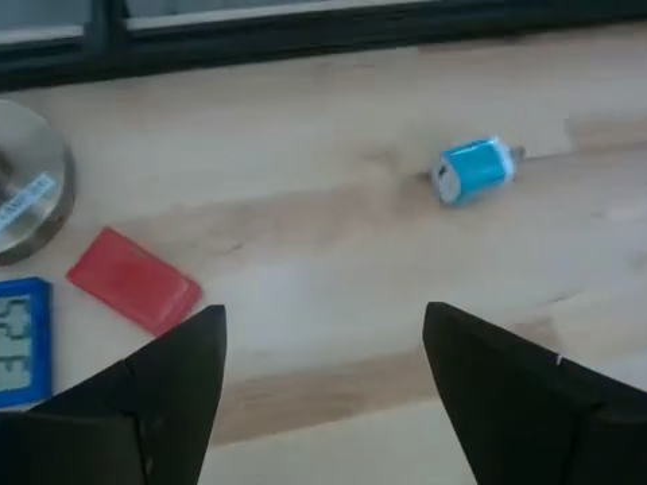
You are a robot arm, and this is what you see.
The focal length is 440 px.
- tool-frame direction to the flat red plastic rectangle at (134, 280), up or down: down
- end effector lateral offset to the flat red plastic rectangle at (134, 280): 9.5 centimeters left
